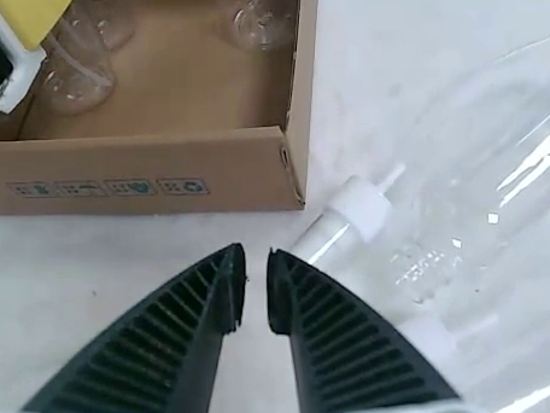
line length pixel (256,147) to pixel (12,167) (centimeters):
9.8
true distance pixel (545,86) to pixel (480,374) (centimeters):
13.0
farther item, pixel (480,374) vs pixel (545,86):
pixel (545,86)
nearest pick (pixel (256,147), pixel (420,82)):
pixel (256,147)
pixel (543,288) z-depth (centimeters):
19.7
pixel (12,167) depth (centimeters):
20.9
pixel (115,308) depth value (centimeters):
22.4
